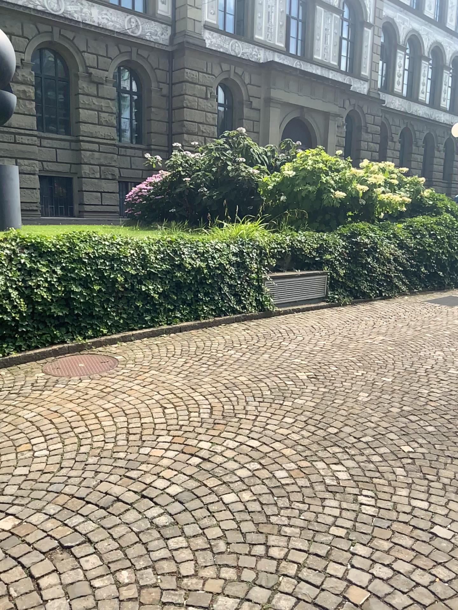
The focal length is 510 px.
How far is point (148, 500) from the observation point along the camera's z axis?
288 cm

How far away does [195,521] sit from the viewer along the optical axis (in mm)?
2699

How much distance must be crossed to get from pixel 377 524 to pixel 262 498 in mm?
638

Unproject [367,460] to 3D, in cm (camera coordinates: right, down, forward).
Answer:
(94, 109, 345)

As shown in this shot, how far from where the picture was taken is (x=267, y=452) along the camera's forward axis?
139 inches

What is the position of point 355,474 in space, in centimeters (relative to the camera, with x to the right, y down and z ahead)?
(81, 112, 324)

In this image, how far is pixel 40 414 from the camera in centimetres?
411

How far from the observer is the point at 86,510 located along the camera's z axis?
279cm

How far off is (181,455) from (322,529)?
1.13 metres

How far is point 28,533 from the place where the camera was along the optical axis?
2.61 m

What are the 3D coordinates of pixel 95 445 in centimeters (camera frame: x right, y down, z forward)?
(-92, 102, 353)

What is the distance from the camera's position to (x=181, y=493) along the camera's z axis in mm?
2967

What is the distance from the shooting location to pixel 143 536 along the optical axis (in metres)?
2.58

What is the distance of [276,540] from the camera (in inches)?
100
